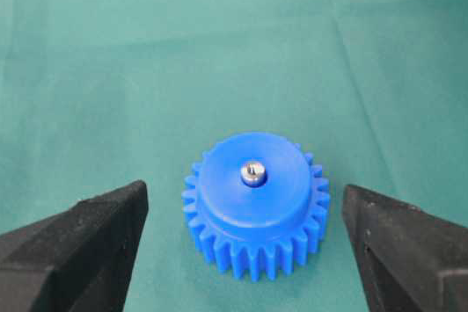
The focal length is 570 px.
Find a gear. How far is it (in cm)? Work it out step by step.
Position in the image: (256, 197)
Opposite edges: (182, 195), (326, 216)
Span in pixels = sqrt((326 - 182)^2 + (216 - 195)^2) = 146 px
Real span: about 7.7 cm
Depth = focal length * real span / span in pixels = 570 * 7.7 / 146 = 30.1 cm
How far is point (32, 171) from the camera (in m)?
0.36
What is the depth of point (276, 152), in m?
0.30
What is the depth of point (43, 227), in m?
0.11
